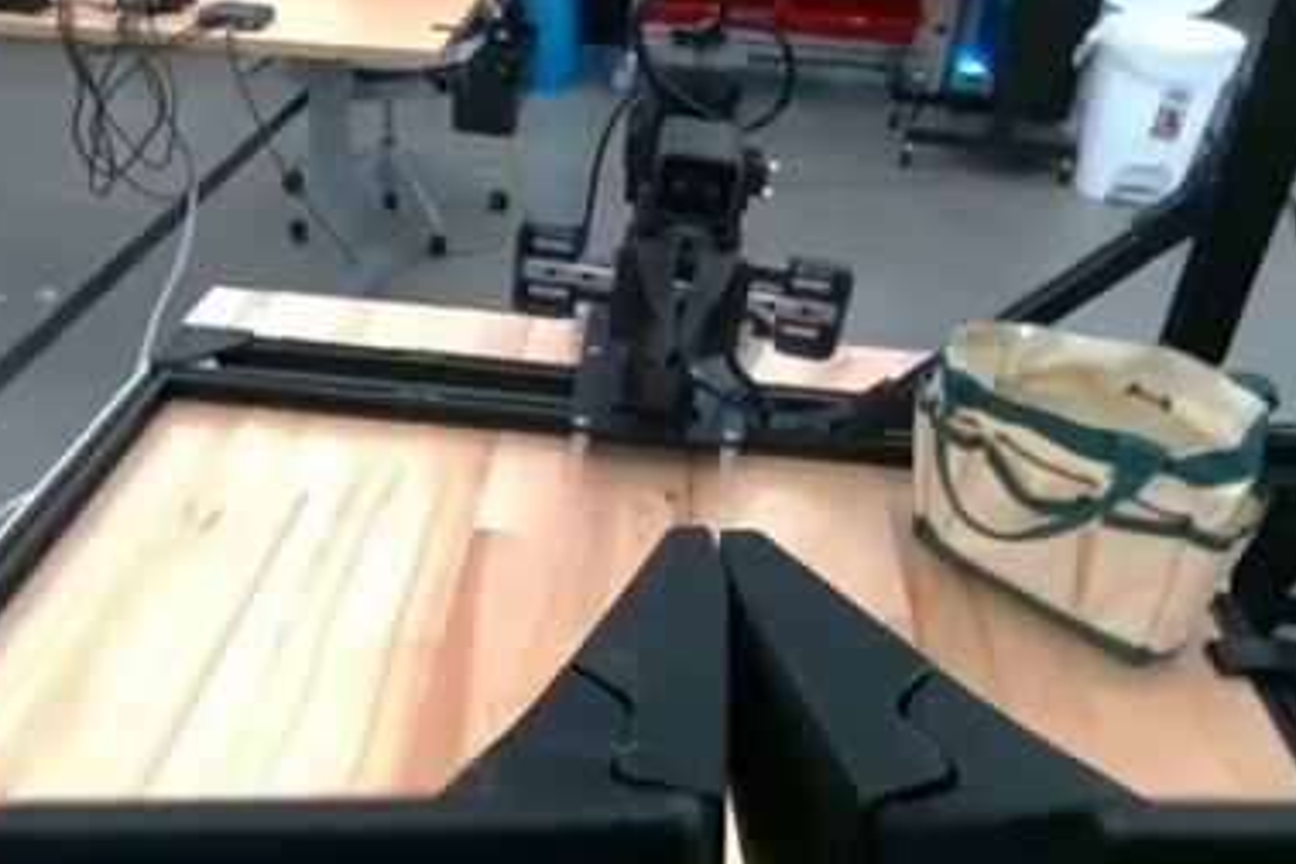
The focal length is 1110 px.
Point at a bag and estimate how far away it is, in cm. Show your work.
Position in the image: (1085, 437)
Endpoints: (916, 421), (1249, 537)
Apparent size = √((1249 − 916)² + (537 − 421)²) = 353 px
Physical size ≈ 19.3 cm
Distance from the camera = focal length × physical size ÷ apparent size = 1110 × 19.3 ÷ 353 = 60.7 cm
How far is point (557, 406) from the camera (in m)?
0.829
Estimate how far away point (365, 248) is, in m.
3.033
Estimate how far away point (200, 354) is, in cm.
84.4
